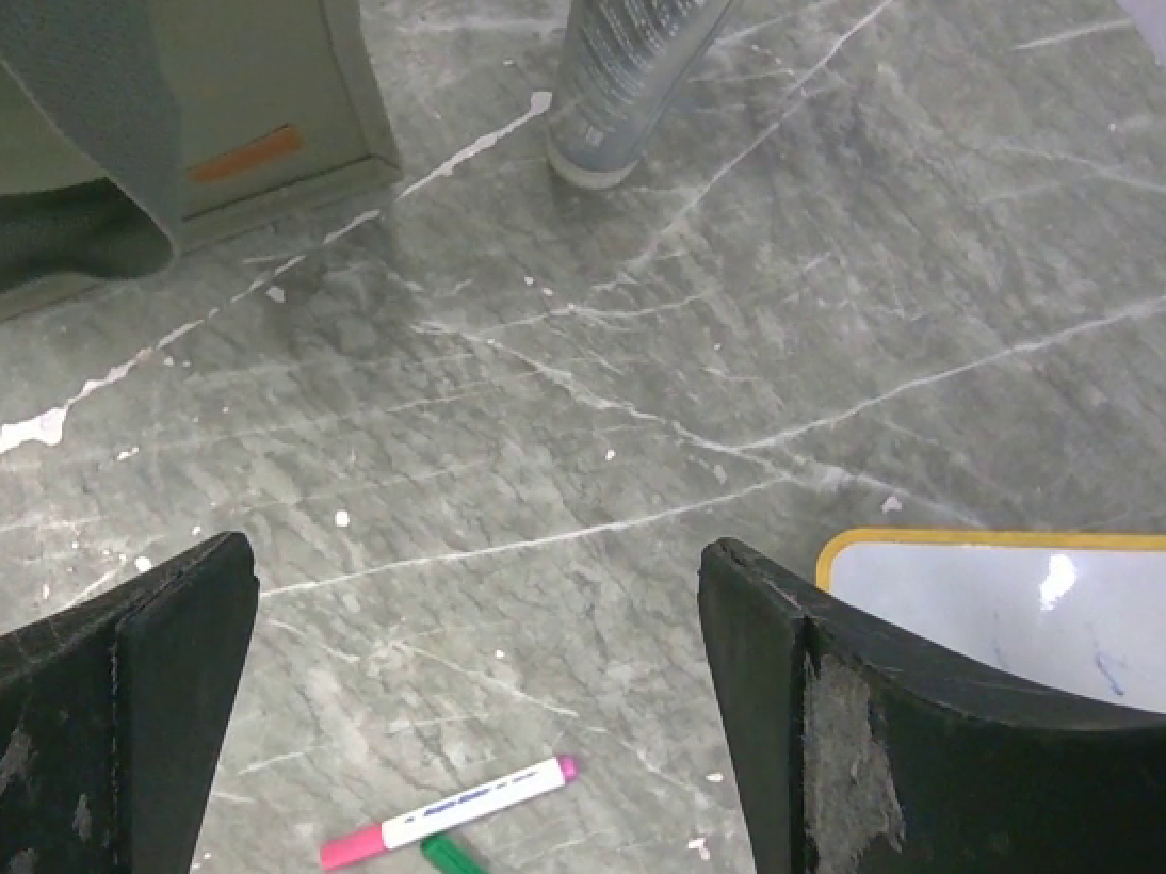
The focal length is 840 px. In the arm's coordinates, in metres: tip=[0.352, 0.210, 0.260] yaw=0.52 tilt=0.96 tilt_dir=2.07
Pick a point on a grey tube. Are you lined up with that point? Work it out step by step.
Grey tube: at (651, 3)
Where the gripper would land if it went straight down: (481, 528)
Gap right in the image ≈ 0.052 m
Gap up in the image ≈ 0.171 m
Image right, in the arm's axes = (cos(yaw), sin(yaw)) = (cos(0.52), sin(0.52)) = (0.868, 0.497)
Image up, in the arm's axes = (-sin(yaw), cos(yaw)) = (-0.497, 0.868)
Move = gap right · image right + gap up · image up = 0.052 · (0.868, 0.497) + 0.171 · (-0.497, 0.868) = (-0.040, 0.174) m
Target = tip + move = (0.352, 0.210) + (-0.040, 0.174) = (0.312, 0.384) m
Length of the move = √((-0.040)² + 0.174²) = 0.179 m
Lined up (within 0.02 m)? 0.179 ≥ 0.02, so no
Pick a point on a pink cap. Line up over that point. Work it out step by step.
Pink cap: at (361, 845)
Where the gripper would land if it went straight down: (481, 528)
Gap right in the image ≈ -0.053 m
Gap up in the image ≈ -0.143 m
Image right, in the arm's axes = (cos(yaw), sin(yaw)) = (cos(0.52), sin(0.52)) = (0.868, 0.497)
Image up, in the arm's axes = (-sin(yaw), cos(yaw)) = (-0.497, 0.868)
Move = gap right · image right + gap up · image up = -0.053 · (0.868, 0.497) + (-0.143) · (-0.497, 0.868) = (0.025, -0.150) m
Target = tip + move = (0.352, 0.210) + (0.025, -0.150) = (0.377, 0.060) m
Length of the move = √(0.025² + (-0.150)²) = 0.152 m
Already lined up (within 0.02 m)? 0.152 ≥ 0.02, so no
